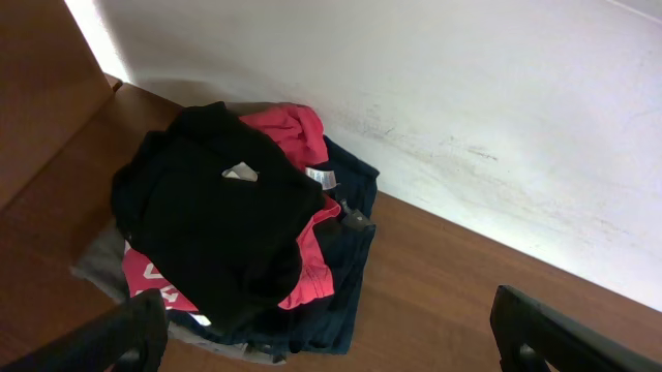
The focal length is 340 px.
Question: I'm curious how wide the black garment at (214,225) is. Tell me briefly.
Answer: 205 millimetres

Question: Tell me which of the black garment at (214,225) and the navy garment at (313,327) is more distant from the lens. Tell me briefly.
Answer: It's the navy garment.

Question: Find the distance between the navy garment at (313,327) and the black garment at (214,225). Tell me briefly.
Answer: Roughly 163 millimetres in a straight line.

